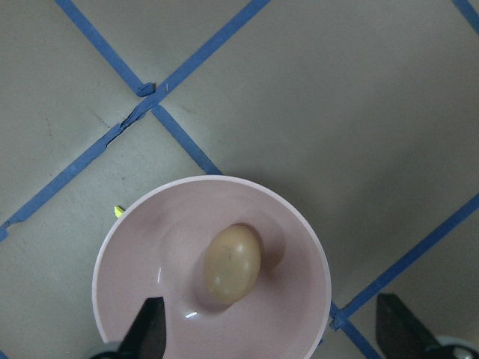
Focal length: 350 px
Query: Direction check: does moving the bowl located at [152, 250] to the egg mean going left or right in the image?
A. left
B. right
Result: B. right
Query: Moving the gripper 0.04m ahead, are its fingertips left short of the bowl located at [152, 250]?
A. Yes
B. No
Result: A. Yes
